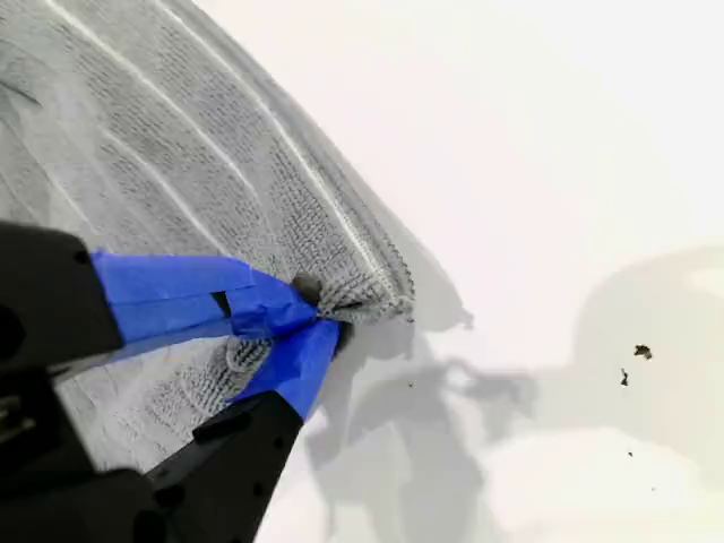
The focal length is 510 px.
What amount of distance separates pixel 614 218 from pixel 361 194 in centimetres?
7.4

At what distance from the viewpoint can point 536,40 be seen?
5.05 inches

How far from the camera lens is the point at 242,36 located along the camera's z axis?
0.557 ft

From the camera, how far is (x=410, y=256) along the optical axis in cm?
16.1

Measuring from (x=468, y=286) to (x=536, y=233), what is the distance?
0.084ft

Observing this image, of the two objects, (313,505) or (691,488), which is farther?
(313,505)

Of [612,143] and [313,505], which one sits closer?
[612,143]

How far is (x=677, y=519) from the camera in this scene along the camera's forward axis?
140 millimetres

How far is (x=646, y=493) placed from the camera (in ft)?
0.469

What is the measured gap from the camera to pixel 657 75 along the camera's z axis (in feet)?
0.387

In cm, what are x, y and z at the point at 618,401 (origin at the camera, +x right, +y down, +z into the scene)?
(6.9, 3.6, 14.1)

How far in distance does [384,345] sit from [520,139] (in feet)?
0.259

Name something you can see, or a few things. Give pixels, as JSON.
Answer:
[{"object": "towel", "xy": [137, 158]}]

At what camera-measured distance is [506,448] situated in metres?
0.161

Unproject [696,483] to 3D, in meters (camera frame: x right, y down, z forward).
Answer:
(0.088, 0.057, 0.136)

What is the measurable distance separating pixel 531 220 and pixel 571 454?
0.070 metres

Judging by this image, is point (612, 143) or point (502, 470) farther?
point (502, 470)

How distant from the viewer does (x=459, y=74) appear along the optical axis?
0.458 feet
